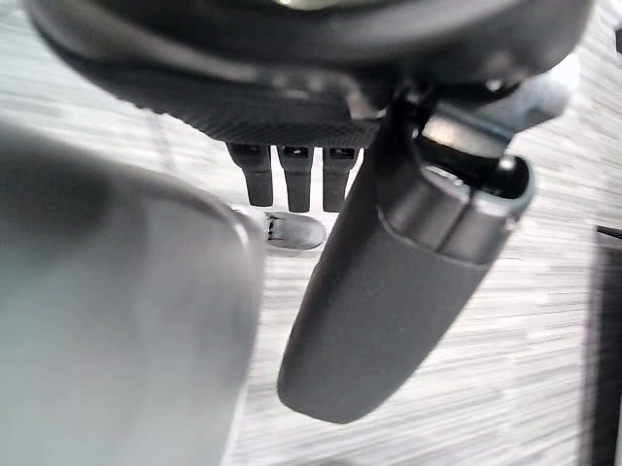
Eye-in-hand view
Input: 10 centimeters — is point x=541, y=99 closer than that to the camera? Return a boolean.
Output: true
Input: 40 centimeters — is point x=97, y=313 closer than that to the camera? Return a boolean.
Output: true
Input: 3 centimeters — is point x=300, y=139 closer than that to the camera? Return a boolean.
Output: false
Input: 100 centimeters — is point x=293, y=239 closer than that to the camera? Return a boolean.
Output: true
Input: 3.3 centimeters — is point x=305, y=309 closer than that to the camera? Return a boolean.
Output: false
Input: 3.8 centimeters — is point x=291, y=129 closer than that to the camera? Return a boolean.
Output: false
